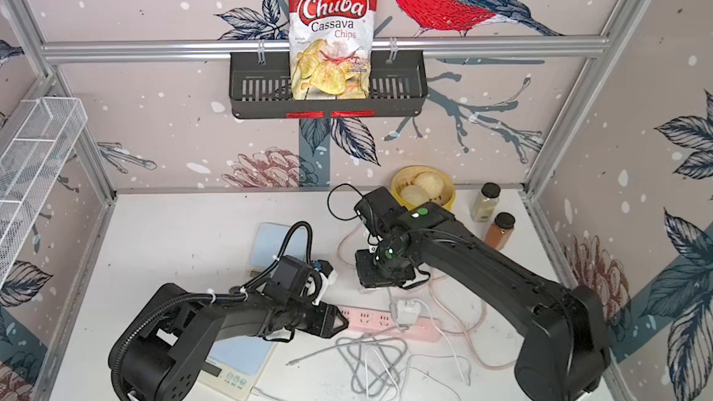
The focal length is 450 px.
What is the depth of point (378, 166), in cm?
123.5
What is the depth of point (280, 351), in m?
0.932
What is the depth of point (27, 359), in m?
0.917
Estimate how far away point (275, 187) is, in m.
1.279
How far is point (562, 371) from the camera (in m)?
0.486
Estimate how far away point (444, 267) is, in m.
0.601
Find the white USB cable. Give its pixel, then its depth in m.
(402, 391), 0.871 m
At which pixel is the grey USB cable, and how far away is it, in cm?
(381, 356), 92.0 cm
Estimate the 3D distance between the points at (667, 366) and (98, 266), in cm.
121.4
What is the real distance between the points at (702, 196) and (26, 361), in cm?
128.7
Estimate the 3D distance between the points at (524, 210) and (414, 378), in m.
0.597
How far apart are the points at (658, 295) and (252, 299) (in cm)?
77.7
